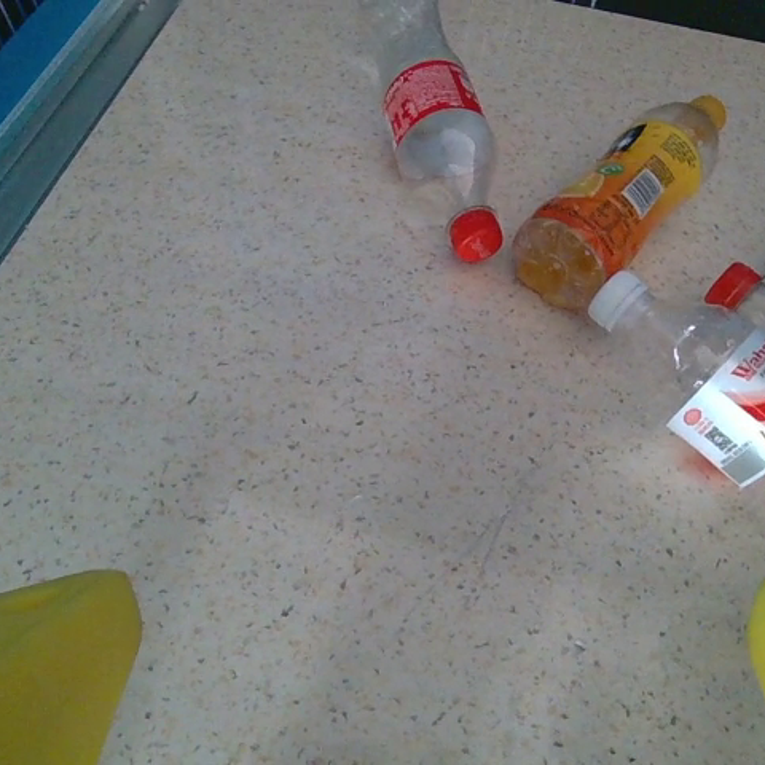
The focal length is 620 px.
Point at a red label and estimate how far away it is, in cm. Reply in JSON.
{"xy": [426, 88], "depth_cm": 38.4}
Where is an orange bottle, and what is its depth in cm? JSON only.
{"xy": [585, 235], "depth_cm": 32.9}
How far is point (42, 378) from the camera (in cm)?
31.3
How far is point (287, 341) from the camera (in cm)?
34.2
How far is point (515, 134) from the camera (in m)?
0.46
